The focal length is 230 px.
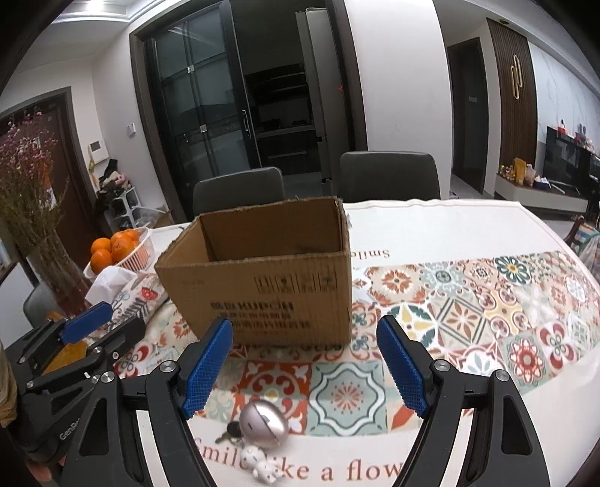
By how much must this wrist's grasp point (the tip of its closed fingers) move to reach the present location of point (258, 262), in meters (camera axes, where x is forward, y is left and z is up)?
(0.085, 0.044, 0.032)

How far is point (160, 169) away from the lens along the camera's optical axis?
1466 mm

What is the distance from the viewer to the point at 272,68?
241.9 centimetres

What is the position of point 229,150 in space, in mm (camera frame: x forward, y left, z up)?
(1473, 531, 777)

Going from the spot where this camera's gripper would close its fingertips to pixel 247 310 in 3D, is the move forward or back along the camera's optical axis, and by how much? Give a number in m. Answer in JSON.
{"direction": "forward", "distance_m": 0.129}

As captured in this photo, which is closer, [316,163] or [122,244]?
[122,244]

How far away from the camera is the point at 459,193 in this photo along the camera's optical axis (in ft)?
7.621

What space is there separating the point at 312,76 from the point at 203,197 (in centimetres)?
118.2

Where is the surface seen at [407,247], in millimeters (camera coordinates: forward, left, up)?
(445, -214, 22)

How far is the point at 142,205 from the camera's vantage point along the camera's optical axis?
1.652 meters

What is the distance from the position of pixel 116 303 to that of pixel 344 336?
41.6 centimetres

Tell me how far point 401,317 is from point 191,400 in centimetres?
31.3

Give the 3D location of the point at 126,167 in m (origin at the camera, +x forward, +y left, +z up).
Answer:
(1.439, 1.522, 0.782)

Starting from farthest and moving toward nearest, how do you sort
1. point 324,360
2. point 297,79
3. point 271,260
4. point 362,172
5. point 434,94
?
point 297,79 → point 434,94 → point 362,172 → point 324,360 → point 271,260

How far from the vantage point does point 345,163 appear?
776mm

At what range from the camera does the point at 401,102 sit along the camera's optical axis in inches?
41.83

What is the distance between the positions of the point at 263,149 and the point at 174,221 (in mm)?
2000

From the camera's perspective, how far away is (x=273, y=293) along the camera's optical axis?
0.236 m

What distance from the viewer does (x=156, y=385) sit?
0.061 meters

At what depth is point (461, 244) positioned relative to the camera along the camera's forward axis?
1.380 feet

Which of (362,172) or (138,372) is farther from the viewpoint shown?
(362,172)

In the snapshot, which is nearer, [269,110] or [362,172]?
[362,172]

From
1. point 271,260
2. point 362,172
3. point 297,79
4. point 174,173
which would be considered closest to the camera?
point 271,260

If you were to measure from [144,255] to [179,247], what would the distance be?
1.155 ft

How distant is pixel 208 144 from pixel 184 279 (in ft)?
5.204

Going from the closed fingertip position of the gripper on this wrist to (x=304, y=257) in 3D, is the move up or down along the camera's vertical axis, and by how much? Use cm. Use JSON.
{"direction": "up", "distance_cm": 3.7}

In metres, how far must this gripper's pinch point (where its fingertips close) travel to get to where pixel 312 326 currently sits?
0.144
